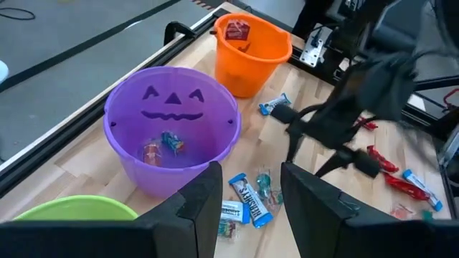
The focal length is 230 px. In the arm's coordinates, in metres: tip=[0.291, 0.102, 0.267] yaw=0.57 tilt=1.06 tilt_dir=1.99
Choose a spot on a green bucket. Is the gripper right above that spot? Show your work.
Green bucket: pixel (79, 207)
Spot straight below the gripper: below the picture
Gap right in the picture ≈ -0.126 m
Gap up in the picture ≈ 0.035 m
Picture right, in the arm's axes = (cos(yaw), sin(yaw)) = (cos(0.57), sin(0.57)) = (0.842, 0.540)
Picture up, in the arm's axes = (-sin(yaw), cos(yaw)) = (-0.540, 0.842)
Move = gap right × picture right + gap up × picture up = -0.126 × (0.842, 0.540) + 0.035 × (-0.540, 0.842) = (-0.125, -0.039) m
Goal = tip + move = (0.291, 0.102) + (-0.125, -0.039) = (0.166, 0.063) m
Length of the move = √((-0.125)² + (-0.039)²) = 0.131 m
Lined up (within 0.02 m)? 0.131 ≥ 0.02, so no
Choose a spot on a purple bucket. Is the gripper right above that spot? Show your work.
Purple bucket: pixel (169, 99)
Spot straight below the gripper: below the picture
Gap right in the picture ≈ -0.067 m
Gap up in the picture ≈ 0.237 m
Picture right, in the arm's axes = (cos(yaw), sin(yaw)) = (cos(0.57), sin(0.57)) = (0.842, 0.540)
Picture up, in the arm's axes = (-sin(yaw), cos(yaw)) = (-0.540, 0.842)
Move = gap right × picture right + gap up × picture up = -0.067 × (0.842, 0.540) + 0.237 × (-0.540, 0.842) = (-0.184, 0.163) m
Goal = tip + move = (0.291, 0.102) + (-0.184, 0.163) = (0.107, 0.265) m
Length of the move = √((-0.184)² + 0.163²) = 0.246 m
Lined up (within 0.02 m)? 0.246 ≥ 0.02, so no
